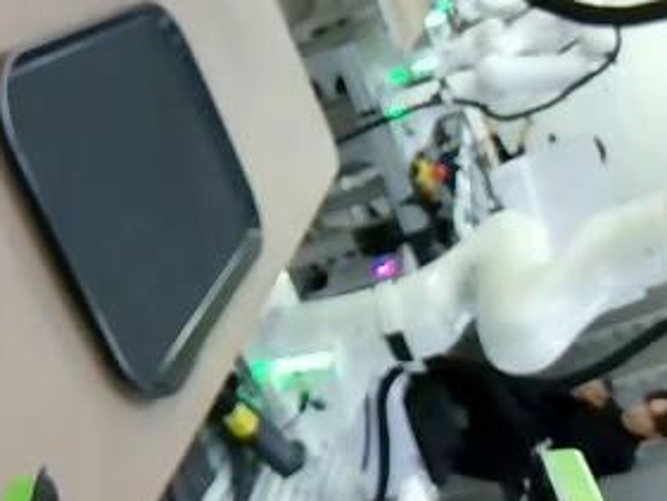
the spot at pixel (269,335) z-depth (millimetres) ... 1170
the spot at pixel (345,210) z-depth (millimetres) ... 3063
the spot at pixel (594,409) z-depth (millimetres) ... 3409
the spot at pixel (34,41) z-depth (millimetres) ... 549
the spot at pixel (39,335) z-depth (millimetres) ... 492
